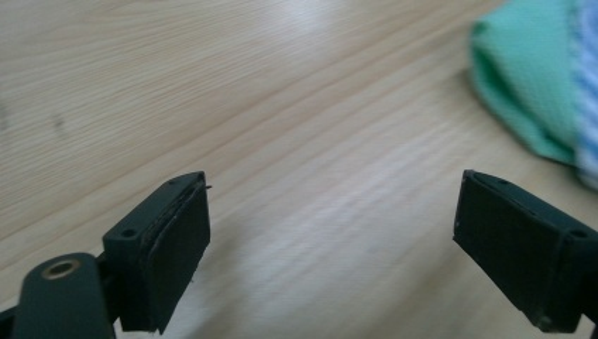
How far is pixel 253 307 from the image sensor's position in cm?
10.5

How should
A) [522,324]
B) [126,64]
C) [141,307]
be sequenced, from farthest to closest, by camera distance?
[126,64], [522,324], [141,307]

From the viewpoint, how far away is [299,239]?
0.116m

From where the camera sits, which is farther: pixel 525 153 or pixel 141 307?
pixel 525 153

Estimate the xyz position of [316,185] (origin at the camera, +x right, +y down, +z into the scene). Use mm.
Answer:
(7, 7, 126)

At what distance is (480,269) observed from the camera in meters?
0.112

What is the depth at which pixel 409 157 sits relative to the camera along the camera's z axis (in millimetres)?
132

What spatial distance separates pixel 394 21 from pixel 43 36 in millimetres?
192

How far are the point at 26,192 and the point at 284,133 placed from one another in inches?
4.24

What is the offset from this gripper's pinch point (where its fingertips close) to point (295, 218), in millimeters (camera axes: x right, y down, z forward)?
(-11, 11, 6)

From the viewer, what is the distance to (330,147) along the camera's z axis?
0.439 feet

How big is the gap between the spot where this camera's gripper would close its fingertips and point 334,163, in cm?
2.1

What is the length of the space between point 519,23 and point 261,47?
12.4 cm

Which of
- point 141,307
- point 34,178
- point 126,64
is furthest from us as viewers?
point 126,64

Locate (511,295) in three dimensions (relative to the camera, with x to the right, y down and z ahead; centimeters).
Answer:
(5.3, 3.1, 7.6)

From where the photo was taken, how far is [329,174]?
0.128 metres

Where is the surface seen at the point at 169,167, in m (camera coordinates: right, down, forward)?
(-0.054, -0.001, 0.129)

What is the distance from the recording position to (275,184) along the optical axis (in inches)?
4.95

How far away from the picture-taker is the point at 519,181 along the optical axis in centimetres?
12.8

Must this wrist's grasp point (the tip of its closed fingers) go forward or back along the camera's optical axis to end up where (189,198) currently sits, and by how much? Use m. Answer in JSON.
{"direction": "back", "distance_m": 0.033}

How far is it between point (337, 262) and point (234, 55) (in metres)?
0.114

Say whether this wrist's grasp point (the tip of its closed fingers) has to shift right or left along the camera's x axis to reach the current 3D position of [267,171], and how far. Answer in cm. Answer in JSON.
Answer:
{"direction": "left", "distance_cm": 2.3}

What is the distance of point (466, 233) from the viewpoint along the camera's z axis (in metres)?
0.091

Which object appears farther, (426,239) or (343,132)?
(343,132)

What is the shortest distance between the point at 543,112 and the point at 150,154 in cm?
17.1

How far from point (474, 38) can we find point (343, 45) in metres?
0.062

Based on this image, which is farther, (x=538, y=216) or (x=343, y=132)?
(x=343, y=132)
